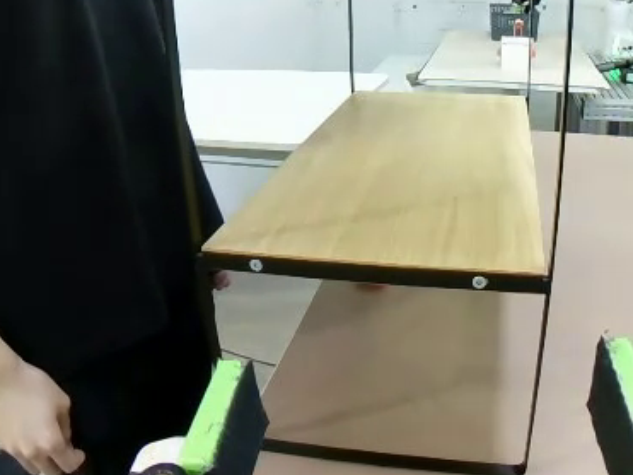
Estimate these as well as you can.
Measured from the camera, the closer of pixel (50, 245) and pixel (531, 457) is pixel (531, 457).
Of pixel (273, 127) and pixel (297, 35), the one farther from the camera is pixel (297, 35).
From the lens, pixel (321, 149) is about 509 mm away.
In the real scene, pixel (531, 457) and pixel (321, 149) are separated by 292 mm, point to point.
